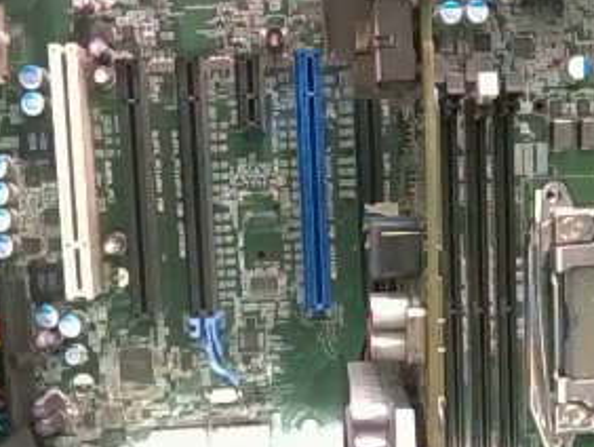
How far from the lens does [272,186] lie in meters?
0.30

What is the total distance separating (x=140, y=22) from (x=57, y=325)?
0.362 ft

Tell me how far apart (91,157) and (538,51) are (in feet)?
0.53

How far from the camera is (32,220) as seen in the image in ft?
0.98

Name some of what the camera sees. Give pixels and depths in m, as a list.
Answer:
- motherboard [201, 273]: 0.293 m

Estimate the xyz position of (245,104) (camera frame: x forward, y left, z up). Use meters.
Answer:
(0.287, 0.017, 0.040)

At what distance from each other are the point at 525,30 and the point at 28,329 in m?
0.20

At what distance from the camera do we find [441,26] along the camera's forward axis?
11.63 inches

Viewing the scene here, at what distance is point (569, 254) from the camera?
0.29 m

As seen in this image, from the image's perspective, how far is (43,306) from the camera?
29.6cm

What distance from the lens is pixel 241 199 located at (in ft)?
0.98

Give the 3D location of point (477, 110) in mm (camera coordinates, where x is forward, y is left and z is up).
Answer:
(290, -63, 39)

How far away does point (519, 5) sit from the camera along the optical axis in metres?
0.29

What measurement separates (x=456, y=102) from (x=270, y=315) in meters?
0.10

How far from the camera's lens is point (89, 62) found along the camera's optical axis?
29.4 centimetres
